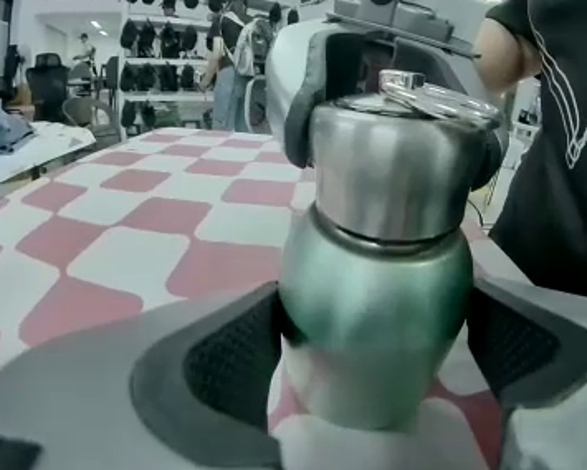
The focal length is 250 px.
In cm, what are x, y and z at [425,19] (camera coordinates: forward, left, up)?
(9.4, -7.1, 12.4)

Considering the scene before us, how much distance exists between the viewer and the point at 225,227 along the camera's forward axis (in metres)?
0.257

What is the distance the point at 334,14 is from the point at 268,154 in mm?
346

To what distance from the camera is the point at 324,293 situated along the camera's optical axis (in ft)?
0.234

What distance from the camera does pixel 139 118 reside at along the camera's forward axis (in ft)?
7.772

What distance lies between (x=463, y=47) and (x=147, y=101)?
9.929ft

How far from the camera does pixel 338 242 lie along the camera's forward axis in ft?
0.257

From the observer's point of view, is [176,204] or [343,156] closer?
[343,156]

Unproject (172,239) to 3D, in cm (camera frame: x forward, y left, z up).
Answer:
(23.8, 11.1, -0.7)

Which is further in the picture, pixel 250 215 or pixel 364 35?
pixel 250 215

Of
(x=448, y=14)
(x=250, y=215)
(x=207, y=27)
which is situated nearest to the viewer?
(x=448, y=14)

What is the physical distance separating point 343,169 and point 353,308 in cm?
3.9

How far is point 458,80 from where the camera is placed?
82 millimetres

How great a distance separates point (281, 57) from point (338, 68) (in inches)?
1.46

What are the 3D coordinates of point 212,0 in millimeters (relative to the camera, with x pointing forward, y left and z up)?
(1975, 1067, 2338)

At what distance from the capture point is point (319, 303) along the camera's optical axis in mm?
73

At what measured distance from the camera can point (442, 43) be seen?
97 millimetres

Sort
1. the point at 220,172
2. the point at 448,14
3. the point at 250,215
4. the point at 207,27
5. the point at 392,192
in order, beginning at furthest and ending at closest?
1. the point at 207,27
2. the point at 220,172
3. the point at 250,215
4. the point at 448,14
5. the point at 392,192

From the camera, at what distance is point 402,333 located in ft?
0.216

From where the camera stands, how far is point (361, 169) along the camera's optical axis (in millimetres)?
66

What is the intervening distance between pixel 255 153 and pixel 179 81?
2.782 metres

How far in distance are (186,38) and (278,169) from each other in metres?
2.844

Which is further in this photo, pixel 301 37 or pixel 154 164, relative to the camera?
pixel 154 164
